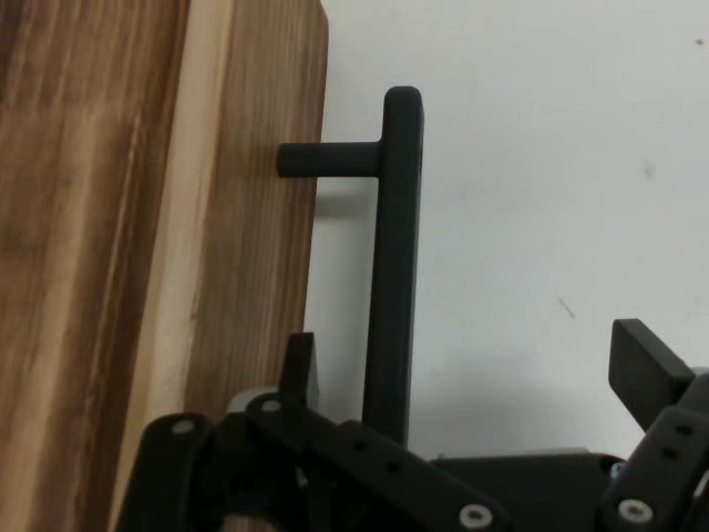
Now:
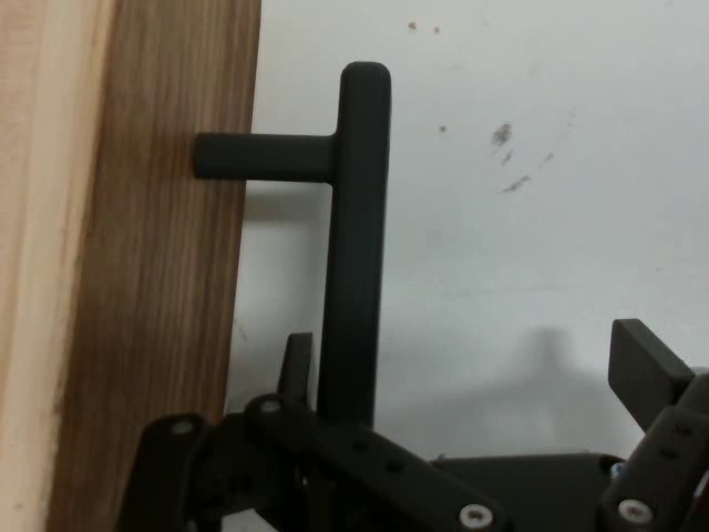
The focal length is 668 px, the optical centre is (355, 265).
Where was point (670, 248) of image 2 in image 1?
out of view
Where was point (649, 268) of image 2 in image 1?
out of view
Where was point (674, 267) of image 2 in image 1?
out of view
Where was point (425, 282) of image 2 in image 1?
out of view
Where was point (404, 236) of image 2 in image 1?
out of view
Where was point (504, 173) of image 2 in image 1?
out of view
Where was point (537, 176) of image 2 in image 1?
out of view
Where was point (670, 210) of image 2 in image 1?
out of view
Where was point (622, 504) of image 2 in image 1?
on the gripper
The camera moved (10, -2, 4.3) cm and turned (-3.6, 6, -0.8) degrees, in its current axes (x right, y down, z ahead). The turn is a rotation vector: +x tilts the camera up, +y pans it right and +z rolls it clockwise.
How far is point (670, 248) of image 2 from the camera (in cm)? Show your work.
Same point in image 1: out of view, so can't triangulate
Estimated depth ≈ 22.9 cm
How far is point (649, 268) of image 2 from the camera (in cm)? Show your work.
Same point in image 1: out of view, so can't triangulate
Estimated depth ≈ 22.9 cm
